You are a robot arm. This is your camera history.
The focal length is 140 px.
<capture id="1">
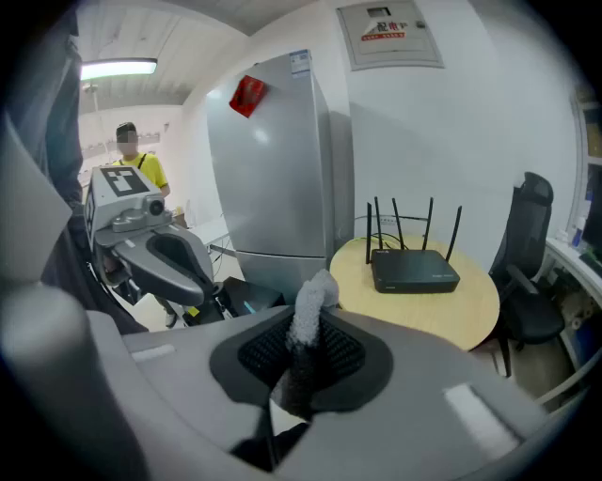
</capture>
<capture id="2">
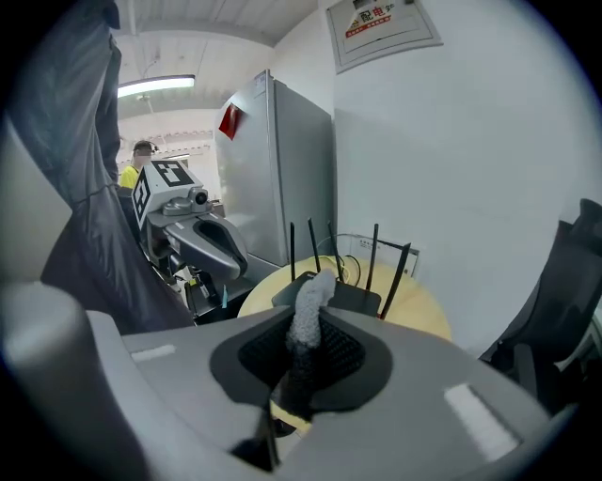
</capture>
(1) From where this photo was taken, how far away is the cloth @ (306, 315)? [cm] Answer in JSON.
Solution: {"result_cm": 9.0}
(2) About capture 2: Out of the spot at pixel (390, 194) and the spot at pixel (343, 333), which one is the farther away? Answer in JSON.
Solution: {"result": "spot at pixel (390, 194)"}
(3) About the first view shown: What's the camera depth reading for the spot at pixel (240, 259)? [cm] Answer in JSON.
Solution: {"result_cm": 76.4}
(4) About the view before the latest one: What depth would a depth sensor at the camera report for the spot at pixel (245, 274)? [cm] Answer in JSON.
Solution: {"result_cm": 80.3}
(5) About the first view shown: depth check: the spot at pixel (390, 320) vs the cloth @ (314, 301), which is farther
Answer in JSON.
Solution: {"result": "spot at pixel (390, 320)"}
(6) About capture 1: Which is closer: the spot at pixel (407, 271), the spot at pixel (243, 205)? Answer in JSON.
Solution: {"result": "spot at pixel (407, 271)"}
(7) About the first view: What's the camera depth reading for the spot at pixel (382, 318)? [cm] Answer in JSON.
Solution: {"result_cm": 26.8}
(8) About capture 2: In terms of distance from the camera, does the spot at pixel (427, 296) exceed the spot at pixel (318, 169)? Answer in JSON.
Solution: {"result": false}
